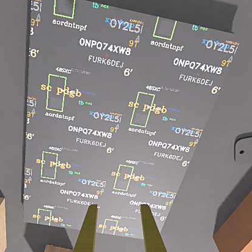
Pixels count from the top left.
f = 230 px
Check whether the distance from the camera to the book @ column 114, row 111 exceeds 40 centimeters. Yes or no? Answer: No.
Say whether the point at column 210, row 120 sits closer to the lens than the point at column 71, row 36 does. Yes or no? Answer: No.
How far into the scene is the point at column 54, row 125, counting from the camera? Answer in a sentence. Answer: Relative to the camera, the point at column 54, row 125 sits at a depth of 18.7 centimeters.
The point at column 12, row 178 is how far from the camera? Answer in a sentence. Answer: The point at column 12, row 178 sits 22.3 centimeters from the camera.
How long would a straight line from the book @ column 114, row 111 to the point at column 12, row 178 be? Answer in a sentence. Answer: The distance of the book @ column 114, row 111 from the point at column 12, row 178 is about 12.9 centimeters.
I want the one farther from the camera, the point at column 161, row 171 or the point at column 193, row 217. Answer in a sentence. Answer: Seen from the camera, of the point at column 161, row 171 and the point at column 193, row 217 the further one is the point at column 193, row 217.
Find the real distance, not the image one, between the point at column 71, row 36 and the point at column 140, row 156. Answer in a sentence. Answer: The distance of the point at column 71, row 36 from the point at column 140, row 156 is about 11.2 centimeters.
